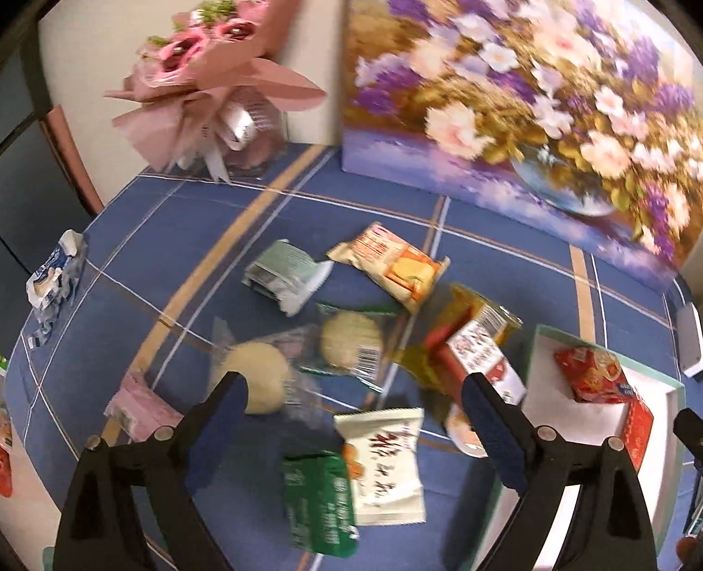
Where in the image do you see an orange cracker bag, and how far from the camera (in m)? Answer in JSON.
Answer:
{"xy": [393, 267], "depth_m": 0.245}

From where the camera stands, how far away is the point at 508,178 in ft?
0.991

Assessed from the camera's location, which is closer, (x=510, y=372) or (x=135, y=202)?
(x=510, y=372)

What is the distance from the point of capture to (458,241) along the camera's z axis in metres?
0.308

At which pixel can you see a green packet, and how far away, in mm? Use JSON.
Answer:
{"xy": [318, 501], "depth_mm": 136}

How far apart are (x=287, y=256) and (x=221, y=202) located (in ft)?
0.639

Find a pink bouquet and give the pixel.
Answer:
(208, 75)

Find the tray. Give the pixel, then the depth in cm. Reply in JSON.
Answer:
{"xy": [544, 334], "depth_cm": 21.0}

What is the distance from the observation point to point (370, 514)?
0.482 ft

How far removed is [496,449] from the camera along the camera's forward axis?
71 mm

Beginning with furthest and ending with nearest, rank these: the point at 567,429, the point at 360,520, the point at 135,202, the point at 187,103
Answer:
the point at 135,202
the point at 187,103
the point at 567,429
the point at 360,520

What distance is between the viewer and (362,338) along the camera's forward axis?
0.718ft

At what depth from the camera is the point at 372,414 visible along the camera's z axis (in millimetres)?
192

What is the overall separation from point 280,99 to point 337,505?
1.182ft

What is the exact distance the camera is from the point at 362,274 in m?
0.283

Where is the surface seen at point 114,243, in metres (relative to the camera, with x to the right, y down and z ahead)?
(-0.391, -0.074, 0.338)

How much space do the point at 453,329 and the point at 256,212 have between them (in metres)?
0.290

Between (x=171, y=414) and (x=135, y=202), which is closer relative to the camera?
(x=171, y=414)

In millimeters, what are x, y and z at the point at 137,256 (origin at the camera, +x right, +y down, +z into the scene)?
(-306, -46, 315)

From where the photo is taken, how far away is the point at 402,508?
0.148 m

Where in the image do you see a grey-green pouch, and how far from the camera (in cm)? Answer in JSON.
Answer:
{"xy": [286, 274], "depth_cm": 24.9}

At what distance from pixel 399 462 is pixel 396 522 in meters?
0.048

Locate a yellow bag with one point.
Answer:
(484, 318)
